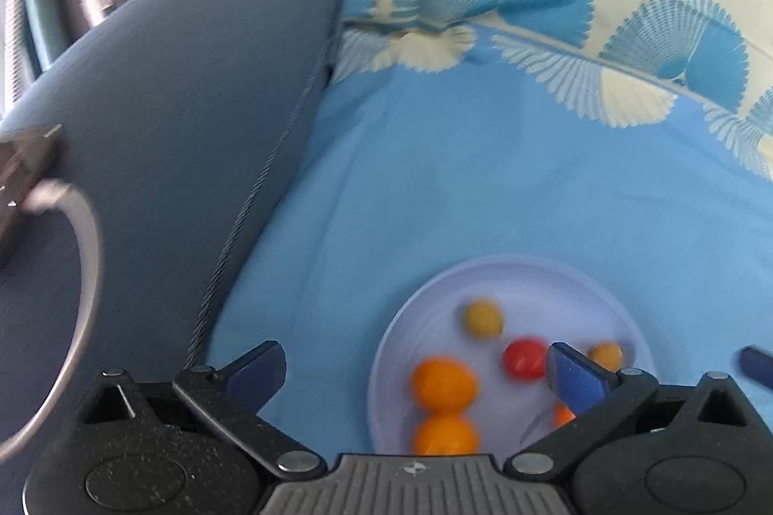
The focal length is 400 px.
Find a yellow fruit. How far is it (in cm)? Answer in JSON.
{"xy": [483, 319], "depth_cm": 25.6}
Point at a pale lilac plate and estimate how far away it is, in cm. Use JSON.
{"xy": [559, 306], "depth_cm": 26.9}
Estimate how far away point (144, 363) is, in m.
0.16
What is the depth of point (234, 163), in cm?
24.2
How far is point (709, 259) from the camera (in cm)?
31.9
